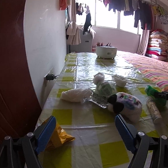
Say whether the plush toy seen at [123, 105] is located less than 45 centimetres from the camera that shot this. Write 1 for yes and 0 for no. 1
how far apart the white tube seen at [153, 109] and the white plastic bag seen at [74, 95]
Measure in cm. Round it. 25 centimetres
Straight-line distance, the plush toy seen at [123, 105] to the foil blister pack seen at [98, 101] in cm? Round it. 8 centimetres
Which would the camera see as farther away: the point at [151, 86] or the white plastic bag seen at [74, 95]? the point at [151, 86]
Distance from camera: which is greater, the small green packet seen at [104, 88] or the checked table seen at [85, 153]? the small green packet
Now find how far the small green packet seen at [104, 88] is from the point at [146, 74]. Measure in cm. Round it. 52 centimetres
